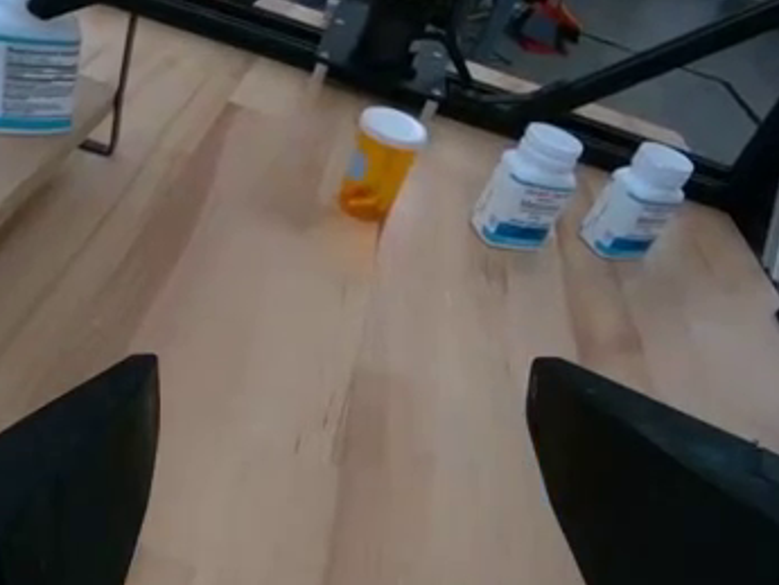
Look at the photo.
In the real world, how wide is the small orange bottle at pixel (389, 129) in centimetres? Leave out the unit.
3.8
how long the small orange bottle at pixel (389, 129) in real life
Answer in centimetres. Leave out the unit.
7.7
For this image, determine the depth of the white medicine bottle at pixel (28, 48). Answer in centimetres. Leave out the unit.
36.3
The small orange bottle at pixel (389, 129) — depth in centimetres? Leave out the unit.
48.6
